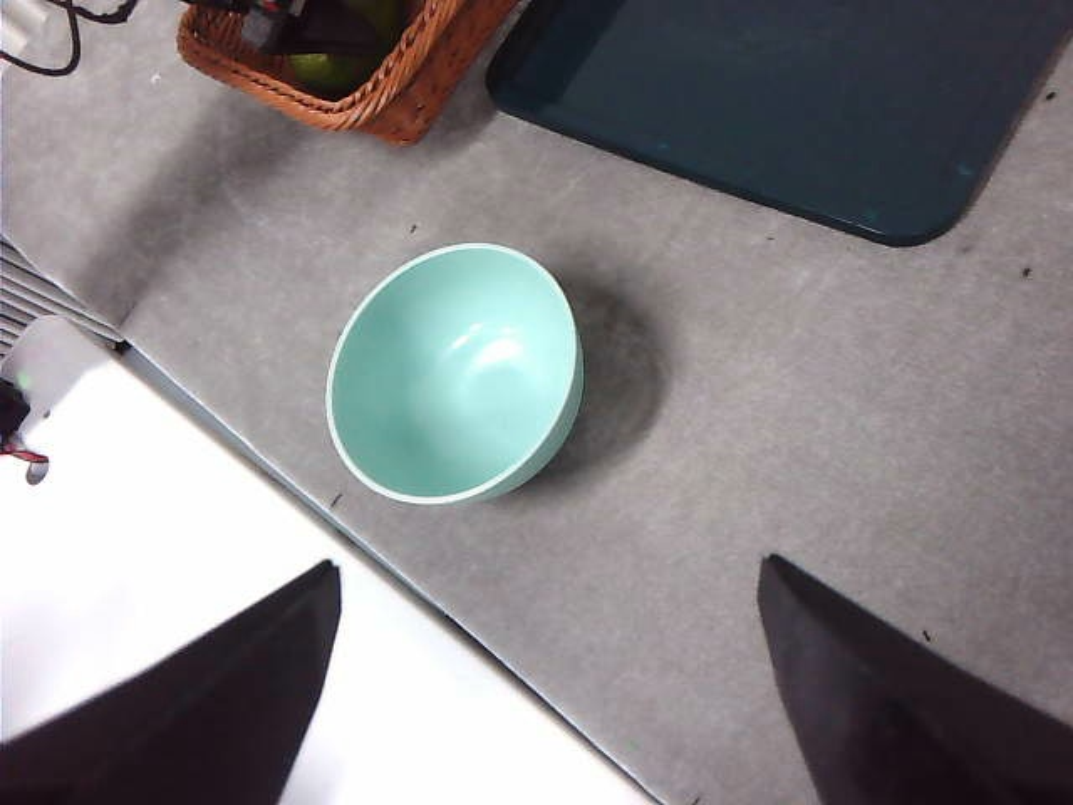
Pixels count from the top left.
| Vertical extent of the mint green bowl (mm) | 57 |
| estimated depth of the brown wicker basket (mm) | 414 |
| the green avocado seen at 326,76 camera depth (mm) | 445 |
